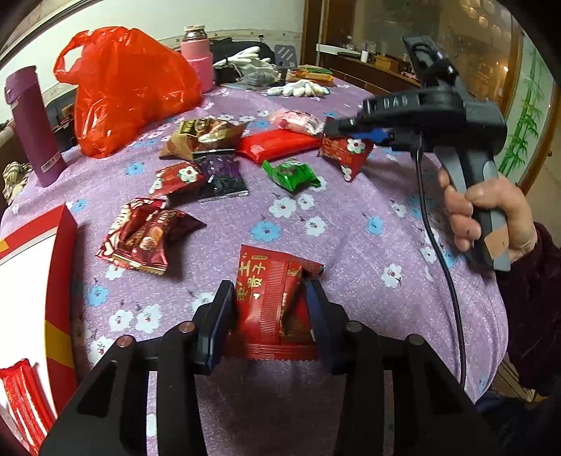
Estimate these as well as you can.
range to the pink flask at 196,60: 35.9cm
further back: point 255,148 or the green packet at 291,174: point 255,148
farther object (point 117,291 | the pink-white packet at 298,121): the pink-white packet at 298,121
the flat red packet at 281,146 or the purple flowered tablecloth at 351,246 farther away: the flat red packet
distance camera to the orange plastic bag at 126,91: 23.3cm
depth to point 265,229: 17.3cm
